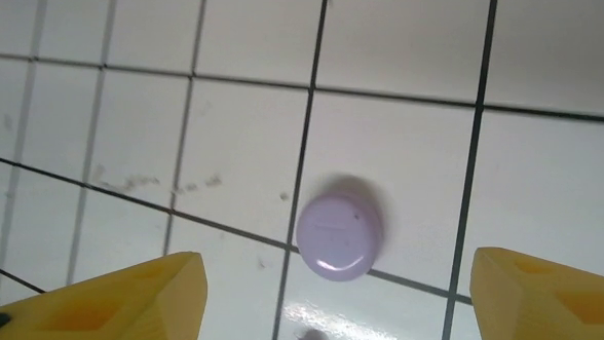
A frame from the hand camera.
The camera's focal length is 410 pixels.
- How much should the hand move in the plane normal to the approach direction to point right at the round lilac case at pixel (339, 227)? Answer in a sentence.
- In the gripper's own frame, pointing the fingers straight at the round lilac case at pixel (339, 227) calls for a shift of 0.4 cm to the right and 7.7 cm down.
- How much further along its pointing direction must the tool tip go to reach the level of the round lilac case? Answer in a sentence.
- The approach depth from the fingertips to the round lilac case is about 10.4 cm.
